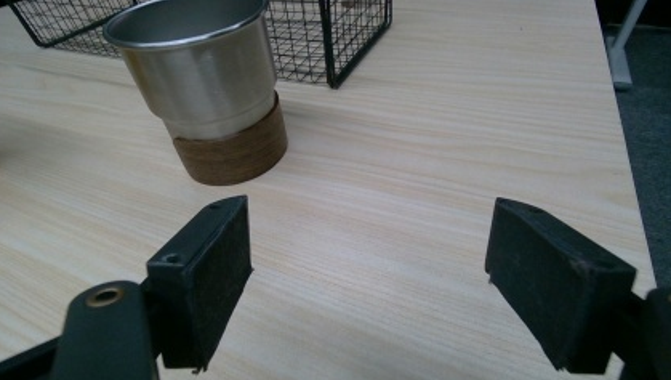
[request] What's the depth of the surface at (391, 218) in this frame?
[reply] About 17.5 centimeters
[request] How far does the surface at (313, 308) lie from the point of view of this shot?
[reply] About 14.4 centimeters
[request] For this photo, is the surface at (109, 148) or the surface at (314, 358) closer to the camera?
[reply] The surface at (314, 358)
[request] camera to the surface at (223, 24) distance pls
[reply] About 15.0 centimeters
[request] Where along the depth axis is the surface at (567, 122), counting from the camera?
[reply] About 22.0 centimeters
[request] So how far is the surface at (223, 24) from the surface at (650, 100)?
[reply] About 156.5 centimeters
[request] Where along the depth axis is the surface at (650, 100), counting from the camera?
[reply] About 120.0 centimeters
